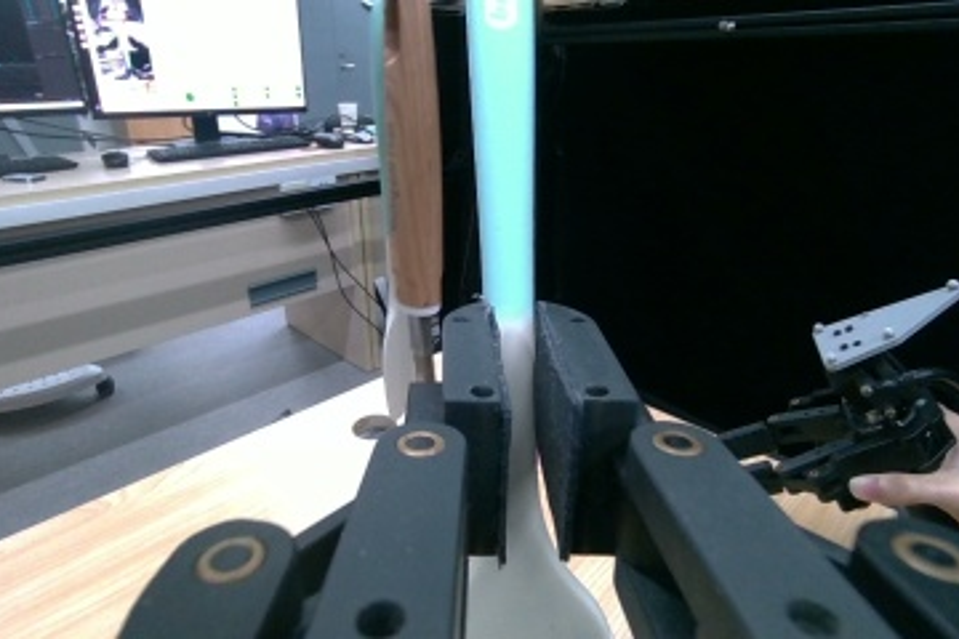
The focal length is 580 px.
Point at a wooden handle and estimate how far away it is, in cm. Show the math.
Pixel: (411, 134)
Edge pixels: (388, 155), (441, 152)
Size in pixels = √((441 - 388)² + (155 - 152)²) = 53 px
True size ≈ 1.9 cm
Distance from the camera = focal length × true size / size in pixels = 580 × 1.9 / 53 = 20.8 cm
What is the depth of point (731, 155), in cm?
99.3
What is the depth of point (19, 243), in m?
0.952
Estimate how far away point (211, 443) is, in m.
1.604
